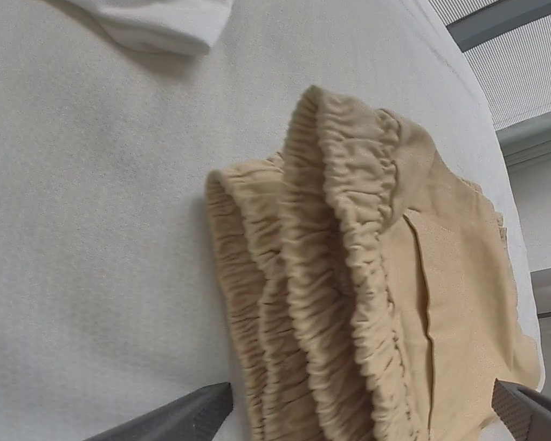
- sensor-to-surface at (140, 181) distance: 3.5 in
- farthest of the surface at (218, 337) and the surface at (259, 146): The surface at (259, 146)
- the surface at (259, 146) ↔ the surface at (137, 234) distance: 2.5 in
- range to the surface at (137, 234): 3.3 in
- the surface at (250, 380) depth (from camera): 3.3 in
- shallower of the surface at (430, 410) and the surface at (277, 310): The surface at (277, 310)
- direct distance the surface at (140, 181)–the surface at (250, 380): 2.8 in
